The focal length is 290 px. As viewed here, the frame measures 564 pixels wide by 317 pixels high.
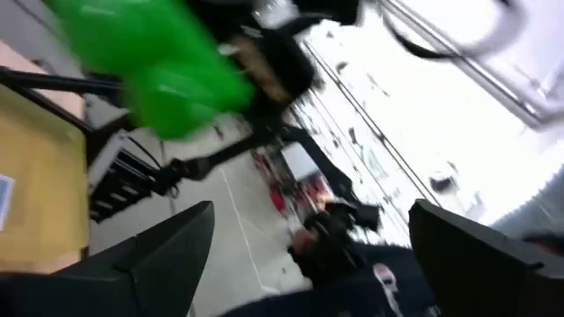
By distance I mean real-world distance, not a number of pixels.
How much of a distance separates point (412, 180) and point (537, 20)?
1.76 metres

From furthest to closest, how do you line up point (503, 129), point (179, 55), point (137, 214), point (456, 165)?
point (456, 165) > point (503, 129) > point (137, 214) > point (179, 55)

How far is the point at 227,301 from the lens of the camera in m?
2.73

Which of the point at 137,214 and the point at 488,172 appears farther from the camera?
the point at 488,172

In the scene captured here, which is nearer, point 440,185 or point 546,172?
point 546,172

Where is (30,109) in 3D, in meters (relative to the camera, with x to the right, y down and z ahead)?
(-0.437, -0.089, 0.486)

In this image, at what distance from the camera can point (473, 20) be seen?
2.57m

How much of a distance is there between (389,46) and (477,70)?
3.808 ft

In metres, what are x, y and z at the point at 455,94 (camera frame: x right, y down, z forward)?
(1.780, -0.696, 2.955)

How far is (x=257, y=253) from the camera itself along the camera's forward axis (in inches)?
149.78

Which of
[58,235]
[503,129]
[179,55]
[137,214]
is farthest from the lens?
[503,129]

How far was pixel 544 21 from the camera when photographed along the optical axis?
225.9 centimetres

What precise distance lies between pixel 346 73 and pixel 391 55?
2.069ft

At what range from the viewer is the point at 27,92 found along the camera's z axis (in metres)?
0.50

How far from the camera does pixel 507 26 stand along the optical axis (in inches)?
95.76

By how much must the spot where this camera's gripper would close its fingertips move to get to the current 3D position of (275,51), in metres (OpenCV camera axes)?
(-0.016, -0.090, 0.076)

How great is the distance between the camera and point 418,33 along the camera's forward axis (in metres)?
2.93

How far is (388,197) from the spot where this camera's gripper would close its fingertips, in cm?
351.7

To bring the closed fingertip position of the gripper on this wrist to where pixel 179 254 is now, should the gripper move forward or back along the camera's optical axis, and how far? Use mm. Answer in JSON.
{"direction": "back", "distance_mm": 31}

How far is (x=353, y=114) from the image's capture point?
3756 millimetres

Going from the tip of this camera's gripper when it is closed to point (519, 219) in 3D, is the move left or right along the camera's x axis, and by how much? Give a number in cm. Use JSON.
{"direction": "right", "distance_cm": 198.6}

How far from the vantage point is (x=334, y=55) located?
13.269 ft

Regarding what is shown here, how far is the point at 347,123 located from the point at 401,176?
3.230 ft

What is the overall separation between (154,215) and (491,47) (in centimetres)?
330.5

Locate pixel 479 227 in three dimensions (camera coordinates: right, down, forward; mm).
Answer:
(54, 18, 79)

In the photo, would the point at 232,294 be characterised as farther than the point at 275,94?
Yes

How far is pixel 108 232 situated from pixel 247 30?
2.19 metres
